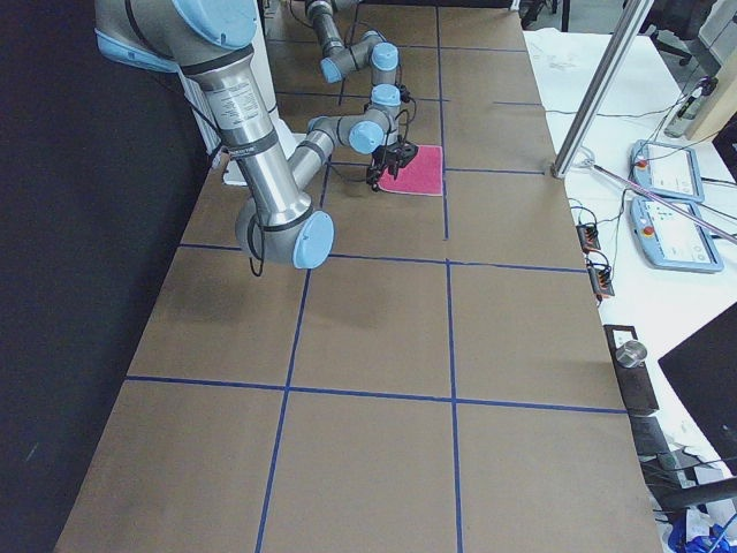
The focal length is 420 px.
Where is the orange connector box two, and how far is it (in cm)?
(599, 273), 129.3 cm
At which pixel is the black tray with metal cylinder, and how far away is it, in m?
(636, 383), 1.066 m
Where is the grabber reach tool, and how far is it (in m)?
(583, 158), 1.631 m
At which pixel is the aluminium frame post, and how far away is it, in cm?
(580, 126), 126.5 cm
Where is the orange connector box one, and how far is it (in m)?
(589, 235), 1.372 m
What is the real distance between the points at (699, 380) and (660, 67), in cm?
178.5
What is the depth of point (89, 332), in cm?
103.5
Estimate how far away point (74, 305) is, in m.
0.968
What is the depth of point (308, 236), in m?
0.809
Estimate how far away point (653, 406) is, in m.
1.045
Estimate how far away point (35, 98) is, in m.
0.781
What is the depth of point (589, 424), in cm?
97.2
